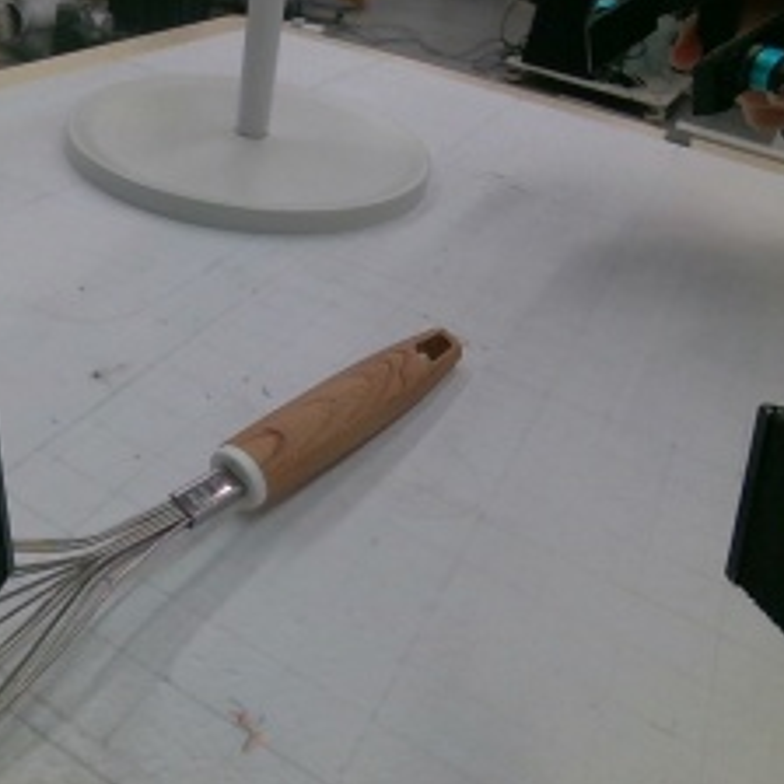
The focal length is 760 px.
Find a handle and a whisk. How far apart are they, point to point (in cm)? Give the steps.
Handle: pixel (323, 425), depth ≈ 23.4 cm
Whisk: pixel (68, 572), depth ≈ 20.1 cm
Offset in the image plane ≈ 7.8 cm
Depth offset = 23.4 - 20.1 = 3.3 cm
Distance = √(offset in the image plane² + depth offset²) = √(7.8² + 3.3²) = 8.5 cm
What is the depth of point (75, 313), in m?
0.30
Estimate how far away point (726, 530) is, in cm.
25.1
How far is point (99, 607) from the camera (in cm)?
19.4
